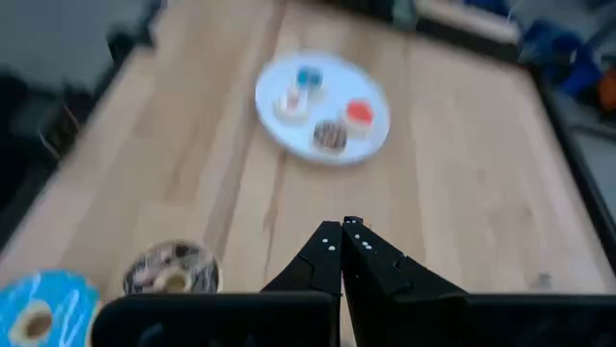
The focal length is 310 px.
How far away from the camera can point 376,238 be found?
8.6cm

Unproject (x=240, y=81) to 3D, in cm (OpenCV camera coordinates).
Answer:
(-9.9, -13.3, 44.2)

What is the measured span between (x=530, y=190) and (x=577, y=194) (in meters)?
0.096

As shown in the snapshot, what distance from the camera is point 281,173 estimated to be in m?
0.379

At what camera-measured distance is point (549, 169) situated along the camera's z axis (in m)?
0.517

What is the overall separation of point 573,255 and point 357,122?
1.163 ft

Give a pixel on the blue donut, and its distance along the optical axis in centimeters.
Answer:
(39, 308), 23.4 centimeters

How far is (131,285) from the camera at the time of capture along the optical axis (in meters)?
0.254

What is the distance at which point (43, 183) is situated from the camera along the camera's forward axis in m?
0.303

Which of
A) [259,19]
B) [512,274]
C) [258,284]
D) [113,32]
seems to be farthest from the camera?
[259,19]

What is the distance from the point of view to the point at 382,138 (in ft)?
1.402

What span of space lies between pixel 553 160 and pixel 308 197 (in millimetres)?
456

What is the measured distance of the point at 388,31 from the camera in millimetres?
615

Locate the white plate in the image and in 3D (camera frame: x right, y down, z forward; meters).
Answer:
(322, 106), at (0.019, -0.098, 0.445)

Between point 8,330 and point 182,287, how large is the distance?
0.116 m

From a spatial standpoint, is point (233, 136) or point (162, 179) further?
point (233, 136)

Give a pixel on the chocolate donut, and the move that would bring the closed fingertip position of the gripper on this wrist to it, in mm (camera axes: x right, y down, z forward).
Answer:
(172, 270), offset (-130, 64, 160)

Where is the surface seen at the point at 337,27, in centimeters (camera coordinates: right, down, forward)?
(5.1, -27.2, 57.4)

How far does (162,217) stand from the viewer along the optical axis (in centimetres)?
31.6

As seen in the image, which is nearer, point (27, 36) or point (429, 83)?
point (27, 36)
